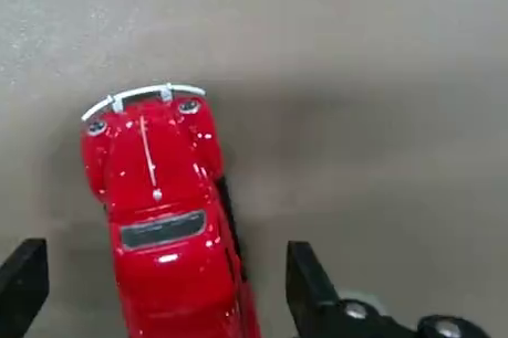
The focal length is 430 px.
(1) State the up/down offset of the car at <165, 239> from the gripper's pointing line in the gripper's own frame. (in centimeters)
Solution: 1.7 centimetres up
